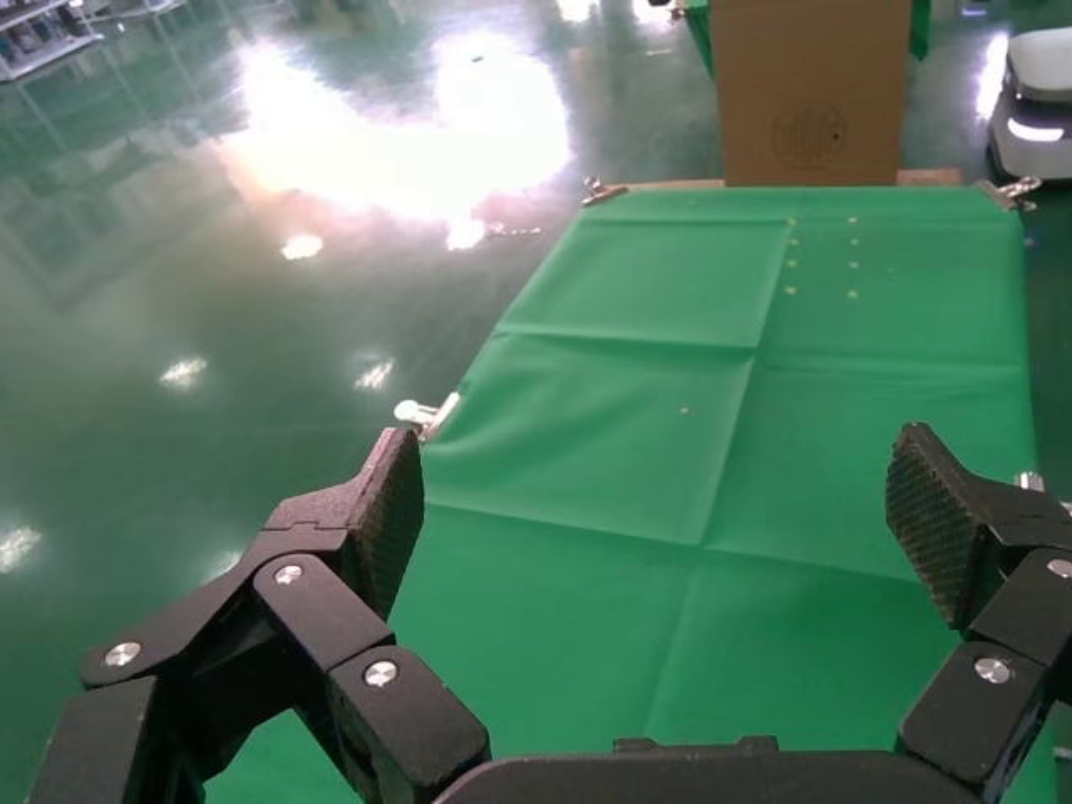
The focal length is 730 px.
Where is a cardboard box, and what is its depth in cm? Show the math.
Pixel: (809, 54)
Opposite edges: (719, 92), (905, 92)
Apparent size = 905 - 719 = 186 px
Actual size ≈ 36.0 cm
Distance = focal length * actual size / apparent size = 730 * 36.0 / 186 = 141.3 cm
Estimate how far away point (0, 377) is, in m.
2.106
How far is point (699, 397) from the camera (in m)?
0.748
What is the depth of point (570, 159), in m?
2.659
